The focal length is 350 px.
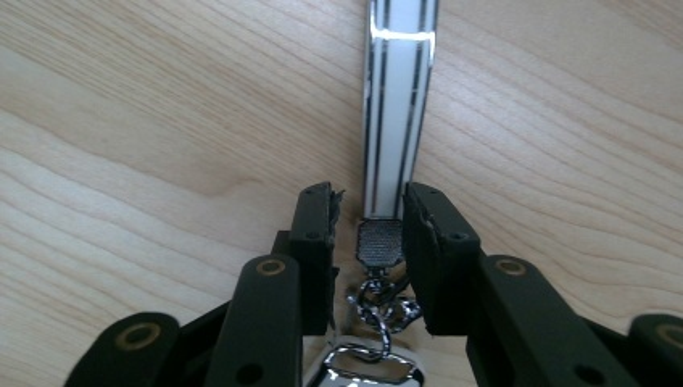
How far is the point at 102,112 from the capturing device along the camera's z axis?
11.2 centimetres

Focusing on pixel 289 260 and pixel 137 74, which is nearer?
pixel 289 260

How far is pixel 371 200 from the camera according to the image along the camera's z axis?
9.6 cm

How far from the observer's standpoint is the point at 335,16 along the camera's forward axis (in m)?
0.106

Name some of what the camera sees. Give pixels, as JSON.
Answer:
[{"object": "keyring", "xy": [371, 310]}]

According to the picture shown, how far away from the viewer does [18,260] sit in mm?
123

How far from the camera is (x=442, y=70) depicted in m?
0.110

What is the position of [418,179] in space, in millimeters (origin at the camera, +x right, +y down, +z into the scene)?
(25, -4, 113)

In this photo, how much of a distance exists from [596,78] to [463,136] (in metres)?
0.046

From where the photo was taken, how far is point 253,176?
0.117 meters

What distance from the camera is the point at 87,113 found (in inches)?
4.39

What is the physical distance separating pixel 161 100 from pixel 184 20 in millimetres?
26

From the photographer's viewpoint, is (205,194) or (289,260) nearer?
(289,260)

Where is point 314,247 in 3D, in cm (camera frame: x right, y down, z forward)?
(-0.5, 1.1, 7.3)

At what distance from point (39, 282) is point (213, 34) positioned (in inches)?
4.25

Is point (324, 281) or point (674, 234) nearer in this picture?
point (324, 281)

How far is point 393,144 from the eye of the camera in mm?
90

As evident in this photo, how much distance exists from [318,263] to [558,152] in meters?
0.093
